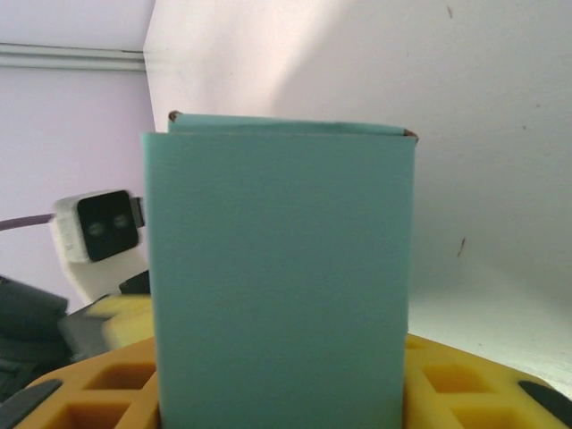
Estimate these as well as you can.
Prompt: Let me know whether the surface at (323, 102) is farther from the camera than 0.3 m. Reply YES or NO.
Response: NO.

